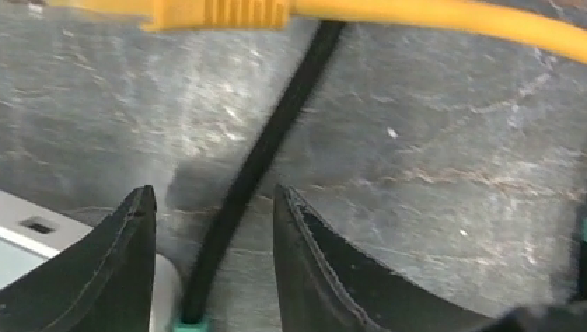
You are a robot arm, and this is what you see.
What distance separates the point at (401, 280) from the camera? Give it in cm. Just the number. 9.3
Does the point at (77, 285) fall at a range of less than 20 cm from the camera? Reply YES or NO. YES
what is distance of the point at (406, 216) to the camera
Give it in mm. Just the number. 154
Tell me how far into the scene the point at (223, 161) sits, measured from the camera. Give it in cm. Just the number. 15.8
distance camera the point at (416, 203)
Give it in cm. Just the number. 15.3
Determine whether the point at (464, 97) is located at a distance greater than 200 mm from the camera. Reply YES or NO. NO
